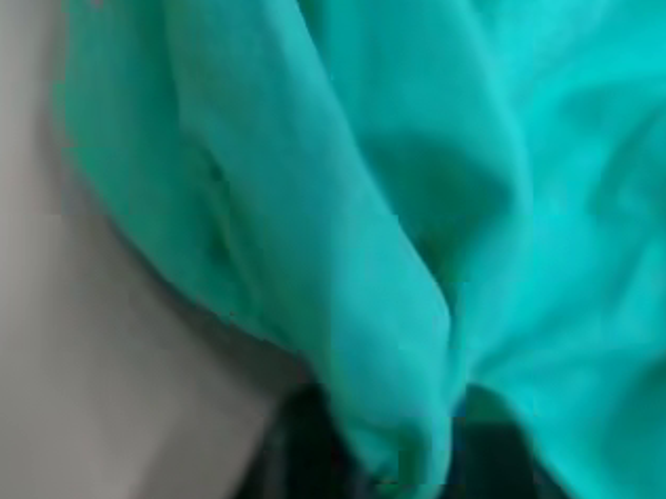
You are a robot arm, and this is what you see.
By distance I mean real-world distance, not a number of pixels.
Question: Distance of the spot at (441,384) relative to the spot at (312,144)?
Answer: Roughly 23 mm.

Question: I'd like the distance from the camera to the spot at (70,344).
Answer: About 98 mm.

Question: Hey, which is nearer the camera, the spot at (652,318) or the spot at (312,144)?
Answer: The nearer one is the spot at (312,144).

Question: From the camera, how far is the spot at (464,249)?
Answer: Its depth is about 78 mm.

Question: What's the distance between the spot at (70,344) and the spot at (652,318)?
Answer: My estimate is 68 mm.

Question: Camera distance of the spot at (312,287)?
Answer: Depth: 70 mm.

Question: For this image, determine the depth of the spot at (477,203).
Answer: I'd say 77 mm.

